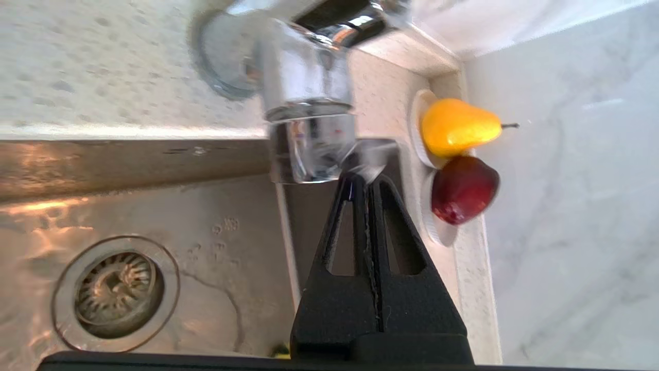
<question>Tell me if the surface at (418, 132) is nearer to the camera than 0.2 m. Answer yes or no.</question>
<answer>no</answer>
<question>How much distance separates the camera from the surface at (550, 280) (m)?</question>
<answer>0.445 m</answer>
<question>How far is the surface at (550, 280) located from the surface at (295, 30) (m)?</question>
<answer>0.463 m</answer>
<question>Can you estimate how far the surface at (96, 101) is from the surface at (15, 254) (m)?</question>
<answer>0.210 m</answer>
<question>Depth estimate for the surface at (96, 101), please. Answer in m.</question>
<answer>0.142 m</answer>
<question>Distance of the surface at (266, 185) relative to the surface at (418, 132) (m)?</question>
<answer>0.223 m</answer>
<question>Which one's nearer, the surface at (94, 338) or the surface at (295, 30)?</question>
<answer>the surface at (295, 30)</answer>
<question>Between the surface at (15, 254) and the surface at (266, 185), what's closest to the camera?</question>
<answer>the surface at (15, 254)</answer>
